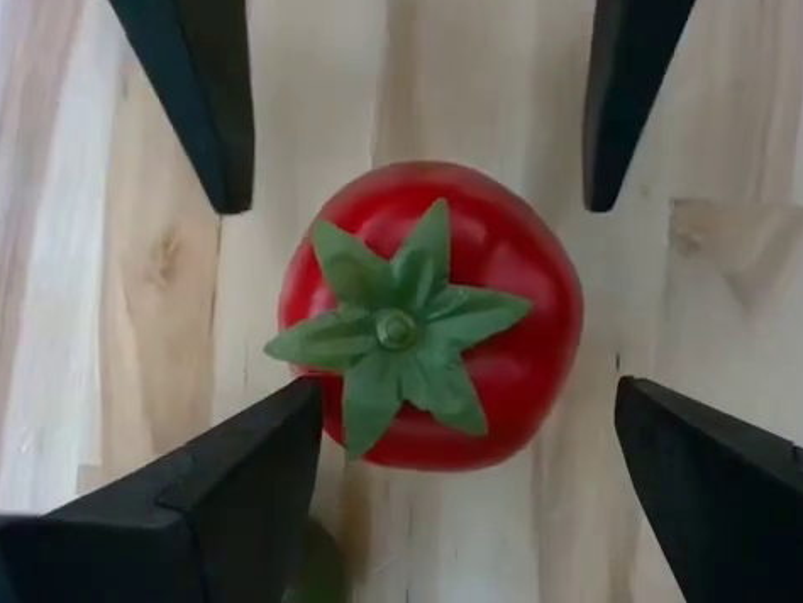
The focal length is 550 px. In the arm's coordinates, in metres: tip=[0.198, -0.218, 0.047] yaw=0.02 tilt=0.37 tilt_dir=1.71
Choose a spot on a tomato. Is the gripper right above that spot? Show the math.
Tomato: pixel (424, 315)
Going straight down, the gripper lands at: (472, 398)
Error right in the picture ≈ -0.010 m
Error up in the picture ≈ 0.016 m
Picture right, in the arm's axes = (cos(yaw), sin(yaw)) = (cos(0.02), sin(0.02)) = (1.000, 0.020)
Picture up, in the arm's axes = (-sin(yaw), cos(yaw)) = (-0.020, 1.000)
Move = error right × picture right + error up × picture up = -0.010 × (1.000, 0.020) + 0.016 × (-0.020, 1.000) = (-0.010, 0.016) m
Goal = tip + move = (0.198, -0.218) + (-0.010, 0.016) = (0.188, -0.202) m
Distance to move = √((-0.010)² + 0.016²) = 0.019 m
Lined up (within 0.02 m)? 0.019 < 0.02, so yes
